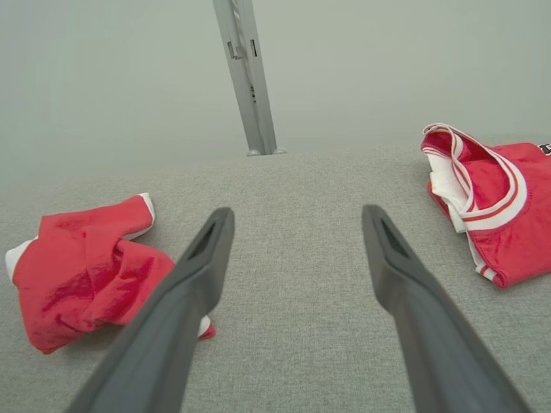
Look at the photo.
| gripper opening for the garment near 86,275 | 10.3 cm. |
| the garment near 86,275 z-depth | 24.7 cm. |
